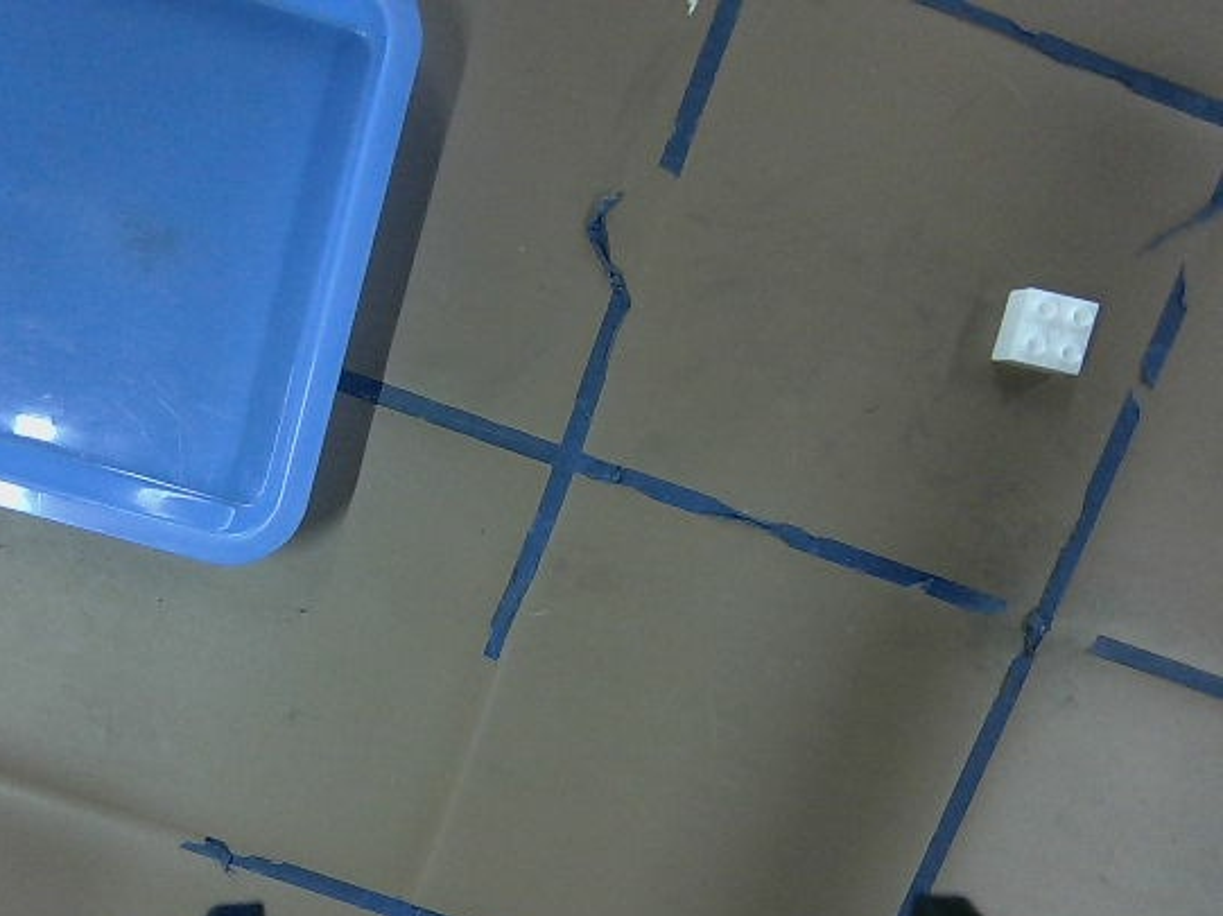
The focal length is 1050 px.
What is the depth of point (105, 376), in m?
0.480
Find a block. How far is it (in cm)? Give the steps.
Position in the image: (1045, 333)
Edge pixels: (1005, 321), (1088, 342)
Span in pixels = √((1088 - 1005)² + (342 - 321)²) = 86 px
Physical span ≈ 3.6 cm
Distance from the camera = focal length · physical span / span in pixels = 1050 · 3.6 / 86 = 44.0 cm
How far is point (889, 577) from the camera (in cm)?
49.2
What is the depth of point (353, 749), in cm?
50.8
